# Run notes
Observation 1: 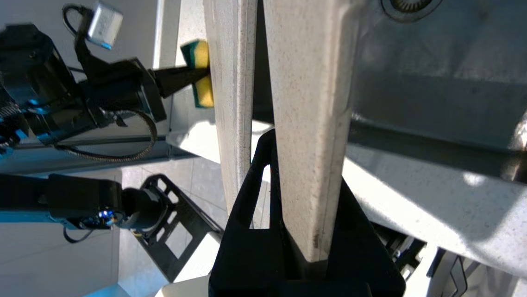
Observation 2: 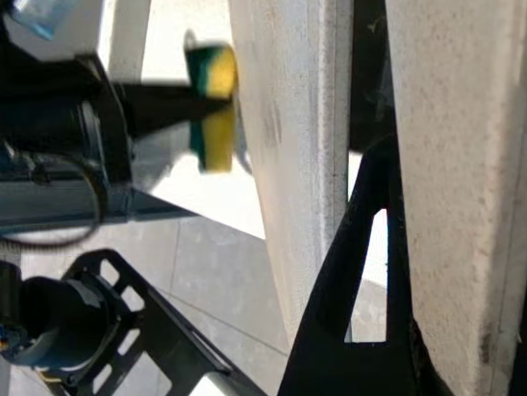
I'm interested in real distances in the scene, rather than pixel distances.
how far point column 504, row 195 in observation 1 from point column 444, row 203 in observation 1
58 mm
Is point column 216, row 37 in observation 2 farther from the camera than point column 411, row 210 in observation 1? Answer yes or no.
yes
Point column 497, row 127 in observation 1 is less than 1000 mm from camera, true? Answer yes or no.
yes
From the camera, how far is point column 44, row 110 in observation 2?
401 mm
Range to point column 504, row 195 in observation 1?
334 mm
